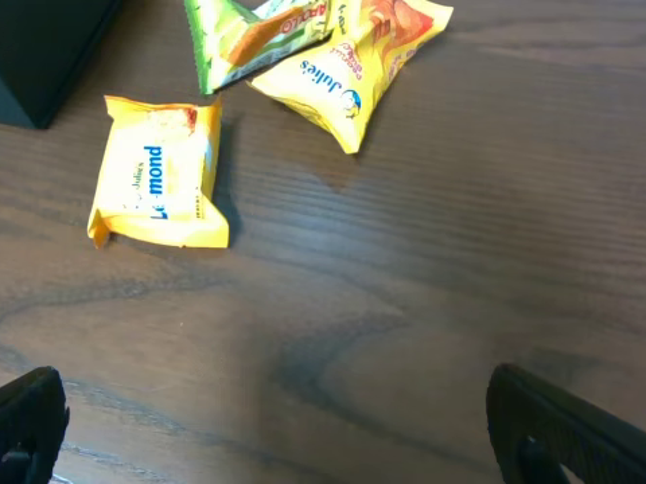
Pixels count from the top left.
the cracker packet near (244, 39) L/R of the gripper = left
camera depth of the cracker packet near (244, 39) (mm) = 228
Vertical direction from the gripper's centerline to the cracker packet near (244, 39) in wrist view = up
